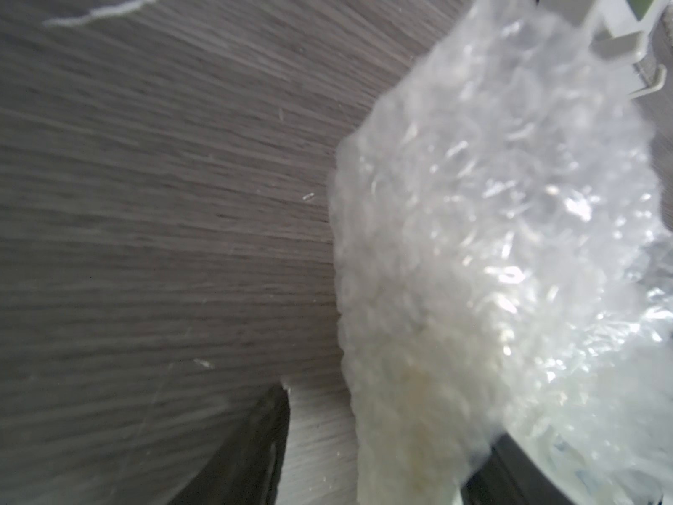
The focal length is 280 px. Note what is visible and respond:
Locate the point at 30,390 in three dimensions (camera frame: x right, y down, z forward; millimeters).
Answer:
(-68, 29, 70)

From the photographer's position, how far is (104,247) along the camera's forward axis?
0.236ft

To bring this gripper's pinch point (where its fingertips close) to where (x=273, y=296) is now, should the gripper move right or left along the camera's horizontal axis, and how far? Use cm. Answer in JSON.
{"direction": "left", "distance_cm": 2.8}

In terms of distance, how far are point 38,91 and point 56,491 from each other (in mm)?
85

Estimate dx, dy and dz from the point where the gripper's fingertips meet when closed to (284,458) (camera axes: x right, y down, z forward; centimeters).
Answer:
(-2.5, 1.6, 0.1)

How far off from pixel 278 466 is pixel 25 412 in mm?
63

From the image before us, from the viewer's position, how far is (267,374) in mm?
95

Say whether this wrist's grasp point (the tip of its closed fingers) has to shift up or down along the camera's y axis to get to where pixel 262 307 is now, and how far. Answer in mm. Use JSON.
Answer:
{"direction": "up", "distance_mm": 32}

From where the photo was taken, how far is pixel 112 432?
0.078 metres

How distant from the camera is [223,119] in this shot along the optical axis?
7.9 centimetres

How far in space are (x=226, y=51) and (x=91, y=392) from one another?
8.7 cm

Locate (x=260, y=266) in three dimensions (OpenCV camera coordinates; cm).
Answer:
(-2.3, 0.4, 8.9)

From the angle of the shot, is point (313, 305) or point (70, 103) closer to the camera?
point (70, 103)

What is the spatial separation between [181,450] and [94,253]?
0.056 meters

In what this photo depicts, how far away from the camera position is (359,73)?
0.094 m

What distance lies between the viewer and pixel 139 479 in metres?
0.083

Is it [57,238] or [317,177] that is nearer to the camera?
[57,238]

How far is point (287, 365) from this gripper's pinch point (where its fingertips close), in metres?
0.028

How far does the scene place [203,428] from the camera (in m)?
0.088

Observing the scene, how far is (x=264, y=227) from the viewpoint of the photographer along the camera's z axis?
88 mm

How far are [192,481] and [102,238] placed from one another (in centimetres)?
5.5

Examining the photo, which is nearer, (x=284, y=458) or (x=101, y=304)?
(x=101, y=304)

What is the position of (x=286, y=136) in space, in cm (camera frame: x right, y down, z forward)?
(-1.5, -3.3, 8.7)

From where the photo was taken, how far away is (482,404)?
78 mm
